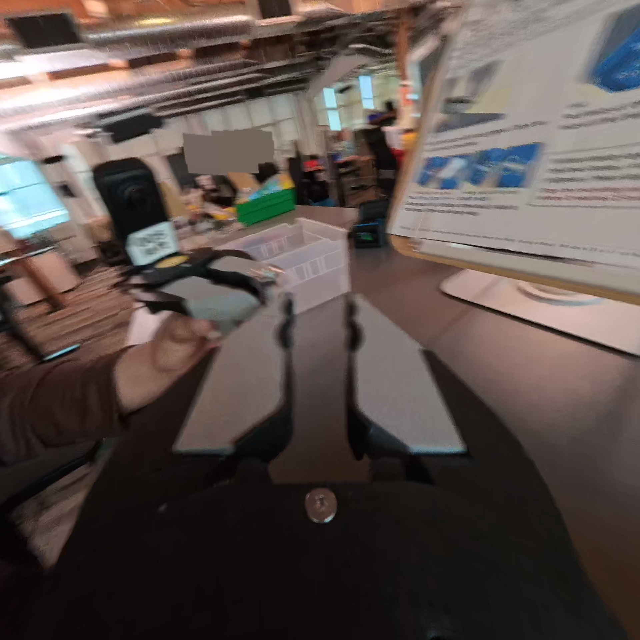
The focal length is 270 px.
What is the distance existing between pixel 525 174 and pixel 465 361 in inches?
6.81

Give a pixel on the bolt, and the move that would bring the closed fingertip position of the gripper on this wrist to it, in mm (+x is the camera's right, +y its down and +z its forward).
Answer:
(265,273), offset (-31, -13, 0)

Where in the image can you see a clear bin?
[311,256]

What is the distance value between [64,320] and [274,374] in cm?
481.2

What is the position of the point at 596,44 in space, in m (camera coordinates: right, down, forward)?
(0.203, -0.202, 0.197)

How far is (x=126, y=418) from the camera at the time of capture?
1.020 ft

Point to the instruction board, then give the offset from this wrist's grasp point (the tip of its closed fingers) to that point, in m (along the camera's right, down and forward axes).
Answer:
(519, 156), offset (0.176, -0.130, 0.083)

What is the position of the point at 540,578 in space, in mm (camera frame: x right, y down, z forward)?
(34, 40, 42)

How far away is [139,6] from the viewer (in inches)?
134.12

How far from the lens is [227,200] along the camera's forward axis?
10.554 feet

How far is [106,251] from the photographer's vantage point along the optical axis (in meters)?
3.828

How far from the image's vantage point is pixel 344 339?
1.135 ft

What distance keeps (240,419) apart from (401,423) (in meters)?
0.041

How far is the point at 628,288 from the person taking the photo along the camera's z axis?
0.168 metres

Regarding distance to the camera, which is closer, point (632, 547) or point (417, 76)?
point (632, 547)

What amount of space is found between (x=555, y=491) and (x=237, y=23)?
5.405 m

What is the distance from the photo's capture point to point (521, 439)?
19.2cm

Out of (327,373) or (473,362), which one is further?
(327,373)

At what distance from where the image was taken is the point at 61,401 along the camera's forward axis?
0.967 ft

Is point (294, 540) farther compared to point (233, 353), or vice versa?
point (233, 353)
